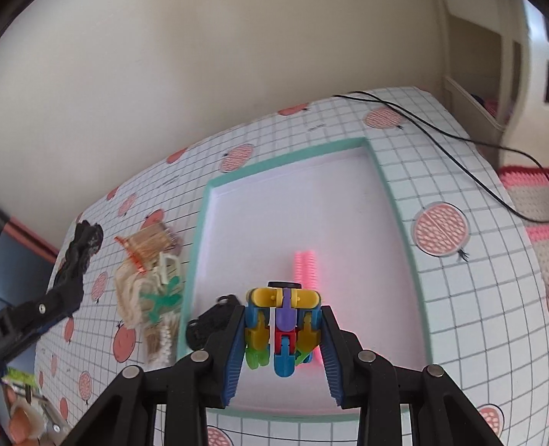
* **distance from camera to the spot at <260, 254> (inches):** 10
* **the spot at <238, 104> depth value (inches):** 19
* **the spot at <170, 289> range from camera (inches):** 10
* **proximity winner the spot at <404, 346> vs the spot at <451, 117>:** spot at <404, 346>
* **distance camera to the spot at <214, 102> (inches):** 19
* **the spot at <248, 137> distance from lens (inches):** 16
